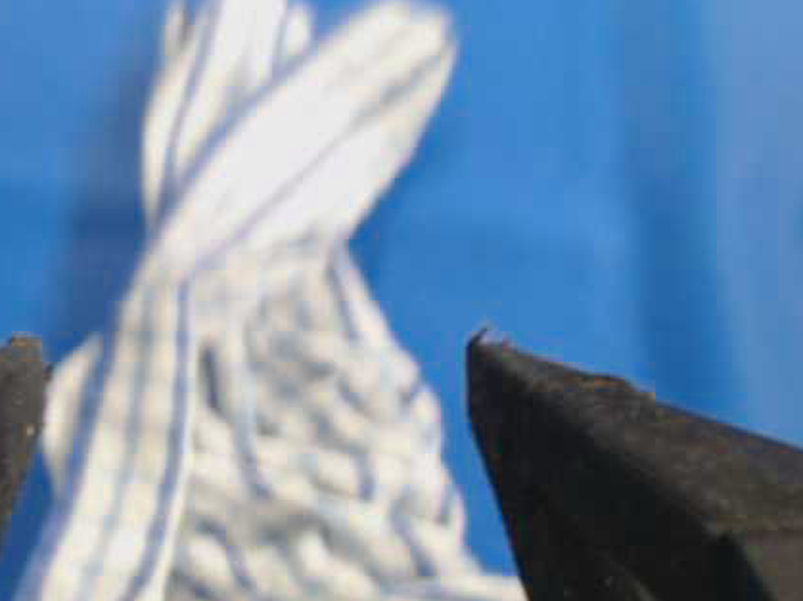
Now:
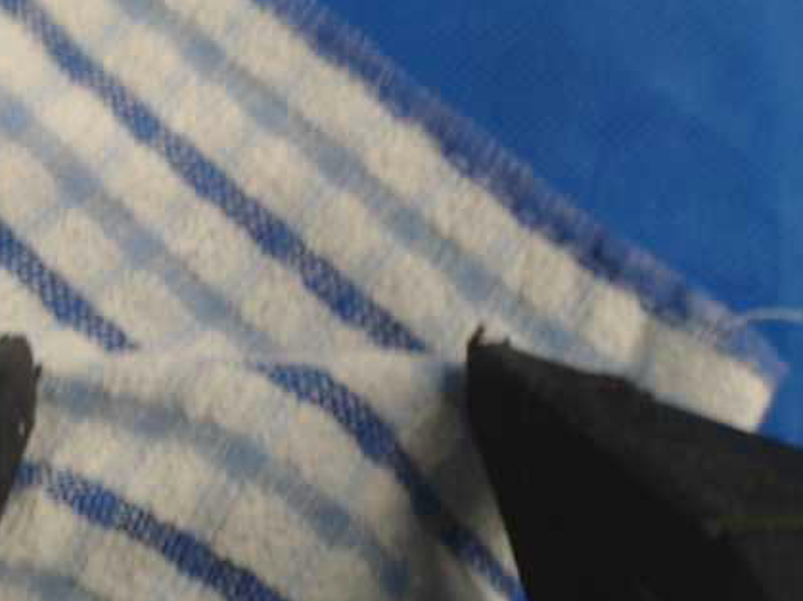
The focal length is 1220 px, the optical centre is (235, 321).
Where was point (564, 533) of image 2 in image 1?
on the gripper
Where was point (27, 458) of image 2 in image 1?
moved
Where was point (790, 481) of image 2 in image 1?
on the gripper
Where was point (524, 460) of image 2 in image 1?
on the gripper
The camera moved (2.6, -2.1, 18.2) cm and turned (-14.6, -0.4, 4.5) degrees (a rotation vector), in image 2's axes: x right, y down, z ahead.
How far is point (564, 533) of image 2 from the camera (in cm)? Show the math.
Same point in image 1: it moves with the camera, so can't triangulate
Depth ≈ 13.5 cm
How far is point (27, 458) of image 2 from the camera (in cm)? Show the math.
Same point in image 1: it moved, so can't triangulate
Depth ≈ 15.9 cm
